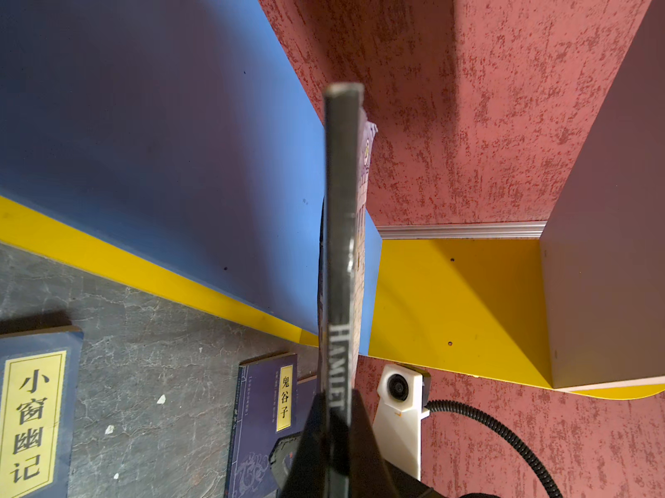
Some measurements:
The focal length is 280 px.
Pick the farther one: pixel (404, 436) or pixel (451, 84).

pixel (451, 84)

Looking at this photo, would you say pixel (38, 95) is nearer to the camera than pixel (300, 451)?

no

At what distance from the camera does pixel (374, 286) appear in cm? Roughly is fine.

50

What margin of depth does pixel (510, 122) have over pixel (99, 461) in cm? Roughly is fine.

26

